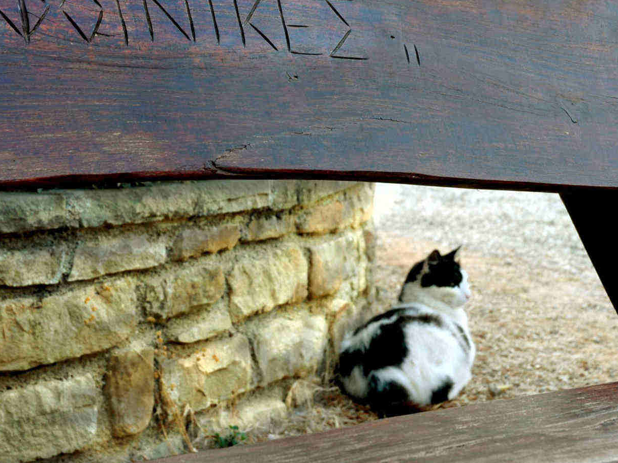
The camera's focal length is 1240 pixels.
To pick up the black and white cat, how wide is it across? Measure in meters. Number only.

0.2

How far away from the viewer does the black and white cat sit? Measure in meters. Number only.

2.3

